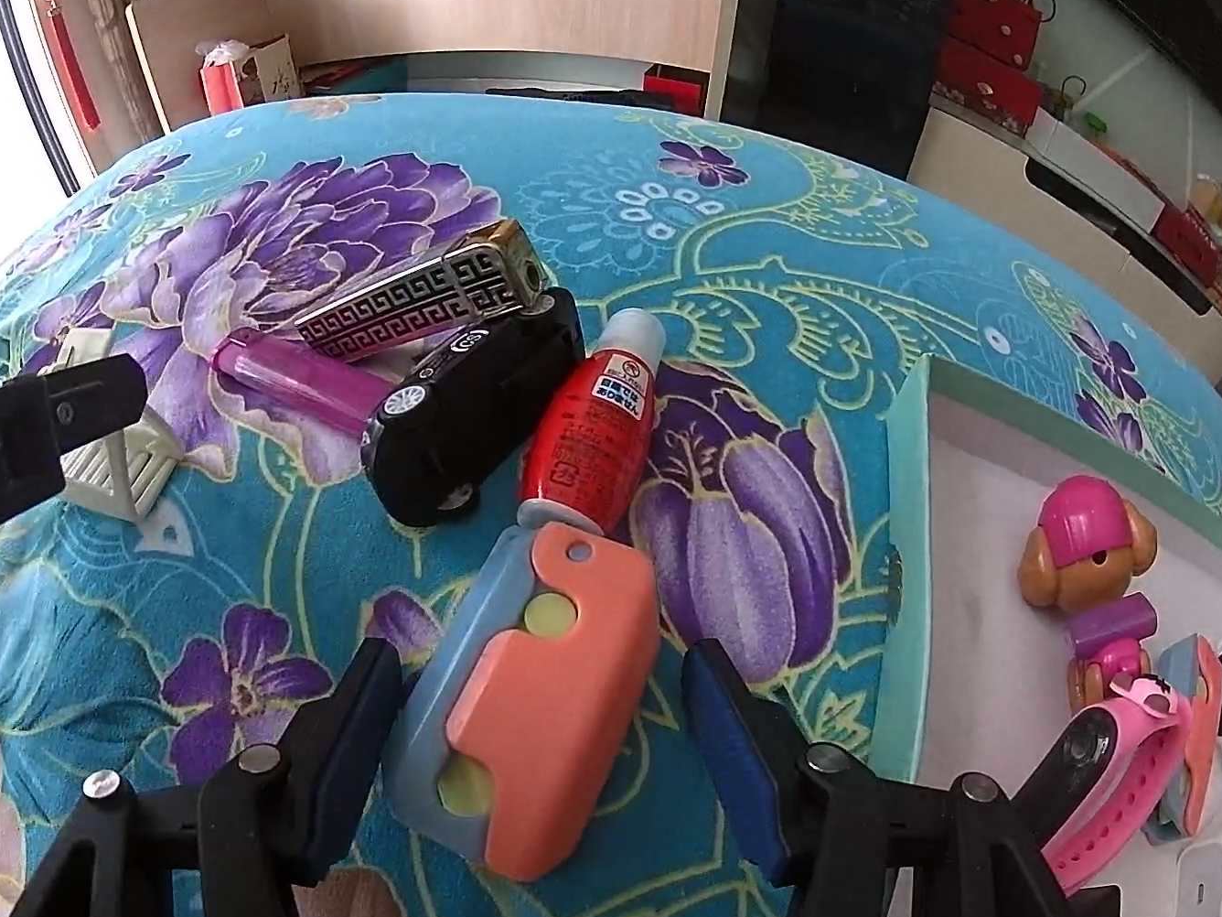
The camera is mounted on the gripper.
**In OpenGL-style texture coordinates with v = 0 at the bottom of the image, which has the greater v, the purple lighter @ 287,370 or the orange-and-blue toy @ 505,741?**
The purple lighter

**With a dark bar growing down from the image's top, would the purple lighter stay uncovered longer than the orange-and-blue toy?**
No

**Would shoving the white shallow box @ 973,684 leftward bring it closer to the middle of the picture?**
Yes

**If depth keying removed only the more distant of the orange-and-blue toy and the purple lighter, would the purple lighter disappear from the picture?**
Yes

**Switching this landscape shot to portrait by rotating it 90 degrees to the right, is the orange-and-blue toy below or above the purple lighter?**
Below

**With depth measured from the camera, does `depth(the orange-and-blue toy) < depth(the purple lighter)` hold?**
Yes

